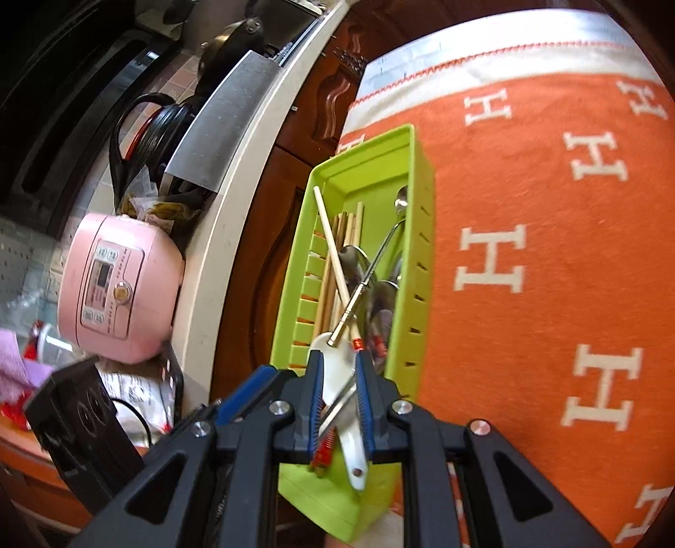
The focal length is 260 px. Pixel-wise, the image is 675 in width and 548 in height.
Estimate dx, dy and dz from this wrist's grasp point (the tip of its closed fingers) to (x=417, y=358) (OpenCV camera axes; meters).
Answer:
(0.048, 0.006, 0.024)

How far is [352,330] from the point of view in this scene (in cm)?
18.0

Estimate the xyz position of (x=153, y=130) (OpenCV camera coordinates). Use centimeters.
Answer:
(-37.8, -32.7, 34.8)

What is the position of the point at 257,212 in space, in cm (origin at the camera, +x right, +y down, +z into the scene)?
(-11.3, -10.9, 33.7)

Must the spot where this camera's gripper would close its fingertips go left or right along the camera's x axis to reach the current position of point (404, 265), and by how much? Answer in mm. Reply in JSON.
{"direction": "right", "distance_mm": 35}

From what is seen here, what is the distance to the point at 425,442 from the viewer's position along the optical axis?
0.204ft

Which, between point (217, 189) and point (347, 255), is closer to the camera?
point (347, 255)

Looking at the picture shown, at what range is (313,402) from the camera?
85 mm

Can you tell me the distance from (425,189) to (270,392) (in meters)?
0.171

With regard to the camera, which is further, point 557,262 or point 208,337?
point 208,337

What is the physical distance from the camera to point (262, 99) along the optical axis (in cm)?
36.8

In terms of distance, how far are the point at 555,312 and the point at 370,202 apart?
184 millimetres

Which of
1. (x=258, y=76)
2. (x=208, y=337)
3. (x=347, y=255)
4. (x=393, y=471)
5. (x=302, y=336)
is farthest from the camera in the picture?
(x=258, y=76)

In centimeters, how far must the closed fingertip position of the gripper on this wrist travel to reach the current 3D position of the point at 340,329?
4.5

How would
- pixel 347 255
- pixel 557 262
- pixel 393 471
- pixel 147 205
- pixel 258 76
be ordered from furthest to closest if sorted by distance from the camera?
pixel 258 76 > pixel 147 205 > pixel 347 255 > pixel 393 471 > pixel 557 262

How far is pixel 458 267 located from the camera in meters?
0.160

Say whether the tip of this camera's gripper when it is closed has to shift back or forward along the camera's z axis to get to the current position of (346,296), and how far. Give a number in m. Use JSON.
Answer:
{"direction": "forward", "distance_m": 0.060}

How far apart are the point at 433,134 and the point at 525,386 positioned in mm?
220

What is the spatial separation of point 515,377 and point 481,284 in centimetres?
6.2

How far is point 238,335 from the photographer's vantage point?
319 millimetres

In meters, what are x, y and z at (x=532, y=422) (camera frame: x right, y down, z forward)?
(0.108, 0.074, 0.100)

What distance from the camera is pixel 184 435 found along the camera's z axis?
0.060 metres

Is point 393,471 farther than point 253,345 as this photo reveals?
No

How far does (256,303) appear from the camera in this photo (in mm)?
342

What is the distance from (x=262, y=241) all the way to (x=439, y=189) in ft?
0.809

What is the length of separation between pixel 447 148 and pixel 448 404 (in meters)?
0.201

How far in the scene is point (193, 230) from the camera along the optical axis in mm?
415
